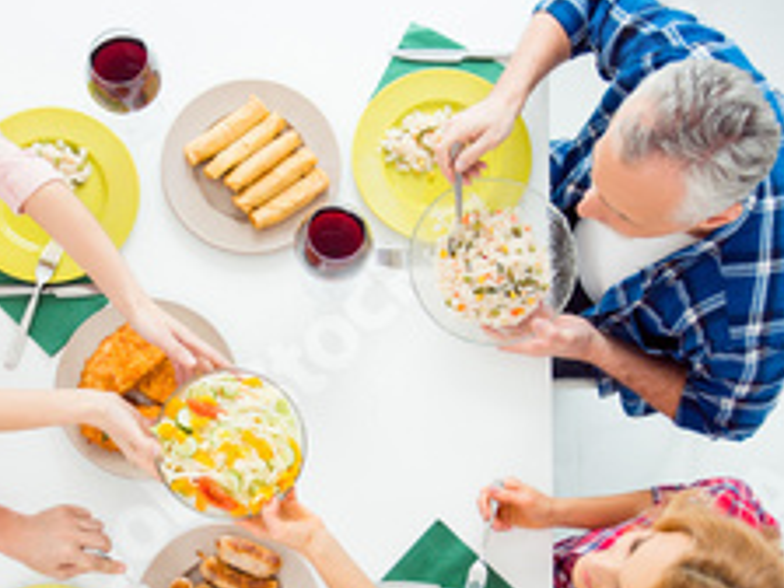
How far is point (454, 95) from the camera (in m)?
1.850
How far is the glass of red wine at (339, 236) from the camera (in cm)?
177.6
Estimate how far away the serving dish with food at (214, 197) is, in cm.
182.3
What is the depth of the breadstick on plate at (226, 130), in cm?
181.5
